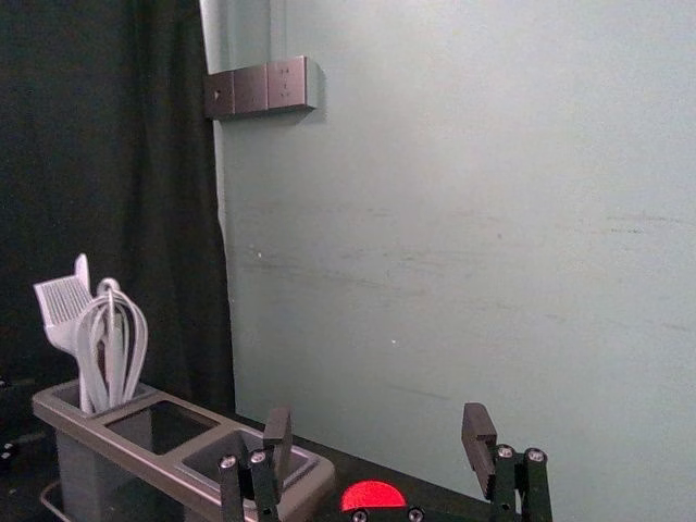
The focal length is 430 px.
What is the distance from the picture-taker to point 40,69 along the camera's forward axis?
0.73 metres

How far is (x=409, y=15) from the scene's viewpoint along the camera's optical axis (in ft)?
2.33

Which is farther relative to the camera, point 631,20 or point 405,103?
point 405,103

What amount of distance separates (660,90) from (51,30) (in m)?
0.95

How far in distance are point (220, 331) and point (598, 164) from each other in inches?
31.35

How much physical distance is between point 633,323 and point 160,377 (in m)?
0.92

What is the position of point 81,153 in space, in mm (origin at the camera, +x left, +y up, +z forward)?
(496, 202, 791)

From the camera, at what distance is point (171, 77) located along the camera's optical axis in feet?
2.88

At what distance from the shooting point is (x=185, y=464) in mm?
238

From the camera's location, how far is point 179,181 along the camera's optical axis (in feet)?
2.99

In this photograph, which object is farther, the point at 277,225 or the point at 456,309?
the point at 277,225

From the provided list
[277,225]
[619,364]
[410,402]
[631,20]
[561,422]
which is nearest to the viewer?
[631,20]

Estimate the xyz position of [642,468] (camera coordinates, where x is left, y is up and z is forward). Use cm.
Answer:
(-43.6, -30.5, 62.8)

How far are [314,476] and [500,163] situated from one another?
1.900 feet

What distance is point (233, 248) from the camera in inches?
38.59

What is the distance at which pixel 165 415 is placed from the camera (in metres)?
0.30

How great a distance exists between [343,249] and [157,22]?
1.915ft

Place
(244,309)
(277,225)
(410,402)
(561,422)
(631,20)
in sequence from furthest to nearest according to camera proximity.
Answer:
(244,309), (277,225), (410,402), (561,422), (631,20)

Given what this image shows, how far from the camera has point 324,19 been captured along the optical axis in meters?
0.79

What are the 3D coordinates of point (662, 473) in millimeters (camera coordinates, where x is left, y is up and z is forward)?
(-458, -307, 616)

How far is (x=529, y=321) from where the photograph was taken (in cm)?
68.0

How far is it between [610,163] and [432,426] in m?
0.53

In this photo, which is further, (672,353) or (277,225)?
(277,225)
